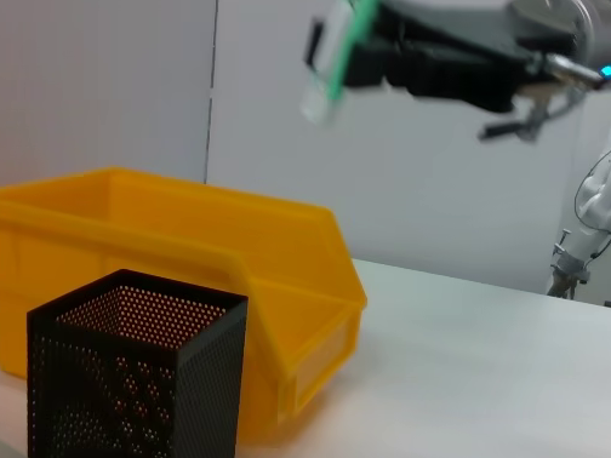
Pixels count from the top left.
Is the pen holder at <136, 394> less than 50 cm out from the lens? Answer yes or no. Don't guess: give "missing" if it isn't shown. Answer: Yes
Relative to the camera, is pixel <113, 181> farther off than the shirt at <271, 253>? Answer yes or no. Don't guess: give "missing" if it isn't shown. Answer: missing
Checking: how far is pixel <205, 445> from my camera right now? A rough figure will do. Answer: 34 cm
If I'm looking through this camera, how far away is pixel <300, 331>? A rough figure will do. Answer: 52 cm
